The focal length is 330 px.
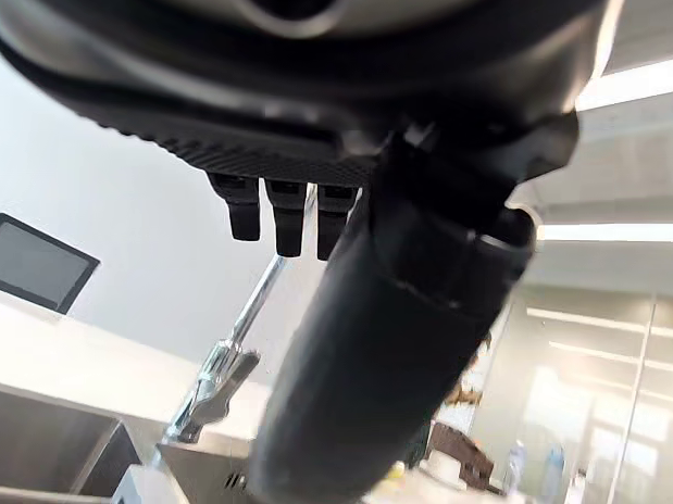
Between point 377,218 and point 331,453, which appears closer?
point 377,218

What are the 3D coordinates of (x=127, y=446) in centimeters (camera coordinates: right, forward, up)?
(-23.5, 37.7, -22.1)

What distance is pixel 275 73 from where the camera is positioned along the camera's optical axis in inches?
1.88

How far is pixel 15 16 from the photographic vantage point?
4.5cm

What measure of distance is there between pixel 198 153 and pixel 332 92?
3.9 cm

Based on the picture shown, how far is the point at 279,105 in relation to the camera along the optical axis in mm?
51

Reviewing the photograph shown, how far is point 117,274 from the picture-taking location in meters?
1.33

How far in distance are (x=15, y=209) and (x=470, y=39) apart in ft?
4.98

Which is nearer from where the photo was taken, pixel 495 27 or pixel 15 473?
pixel 495 27

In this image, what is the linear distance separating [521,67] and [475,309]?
0.04m

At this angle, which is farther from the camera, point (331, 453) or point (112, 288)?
point (112, 288)

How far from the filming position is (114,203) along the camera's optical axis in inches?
51.97

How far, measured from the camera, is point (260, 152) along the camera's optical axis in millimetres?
70

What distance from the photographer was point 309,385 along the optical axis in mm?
66

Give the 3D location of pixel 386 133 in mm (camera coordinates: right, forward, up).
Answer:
(8, 54, 19)

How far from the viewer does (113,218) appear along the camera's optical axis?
1319 millimetres

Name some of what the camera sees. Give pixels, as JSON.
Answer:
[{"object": "faucet", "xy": [223, 377]}]

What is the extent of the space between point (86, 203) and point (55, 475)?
118.1 cm
